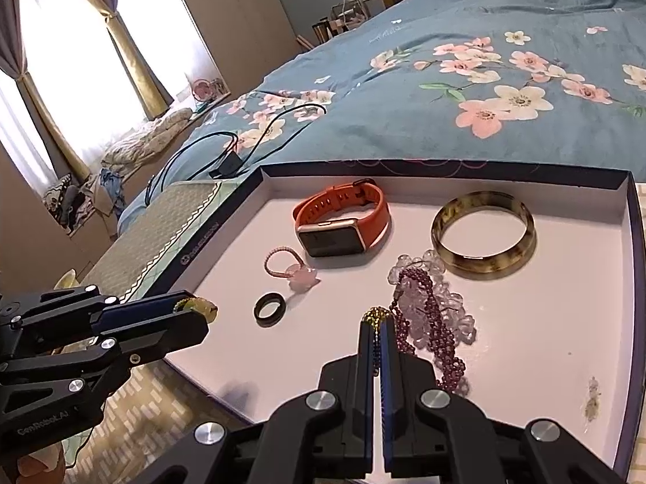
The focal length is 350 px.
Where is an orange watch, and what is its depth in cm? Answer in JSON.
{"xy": [340, 237], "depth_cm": 22.0}
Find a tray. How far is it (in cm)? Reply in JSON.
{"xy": [564, 323], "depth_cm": 15.0}
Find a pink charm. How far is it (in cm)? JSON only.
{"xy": [301, 278], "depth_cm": 22.1}
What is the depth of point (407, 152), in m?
0.437
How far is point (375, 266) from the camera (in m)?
0.217
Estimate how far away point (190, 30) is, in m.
1.876
